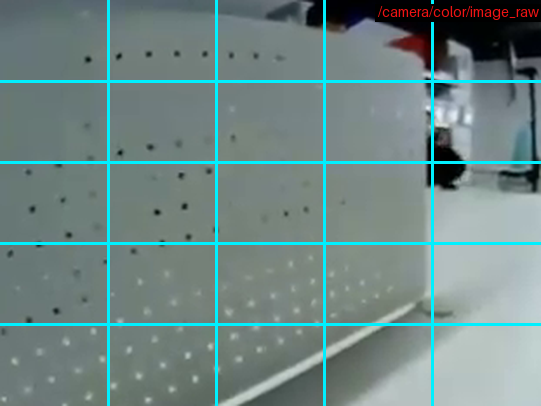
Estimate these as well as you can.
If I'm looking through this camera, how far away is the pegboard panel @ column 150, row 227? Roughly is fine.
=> 292 millimetres
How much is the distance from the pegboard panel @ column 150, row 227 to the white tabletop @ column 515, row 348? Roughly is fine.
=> 411 millimetres
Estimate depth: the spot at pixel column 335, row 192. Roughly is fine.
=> 399 millimetres
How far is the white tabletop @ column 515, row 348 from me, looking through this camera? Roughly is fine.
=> 336 millimetres
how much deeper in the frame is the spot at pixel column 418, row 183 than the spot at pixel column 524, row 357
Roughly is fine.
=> 171 millimetres
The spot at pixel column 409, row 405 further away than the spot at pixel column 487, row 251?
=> No
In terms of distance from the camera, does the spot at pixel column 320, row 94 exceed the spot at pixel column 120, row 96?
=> Yes
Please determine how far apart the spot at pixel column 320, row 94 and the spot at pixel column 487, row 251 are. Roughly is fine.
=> 575 millimetres
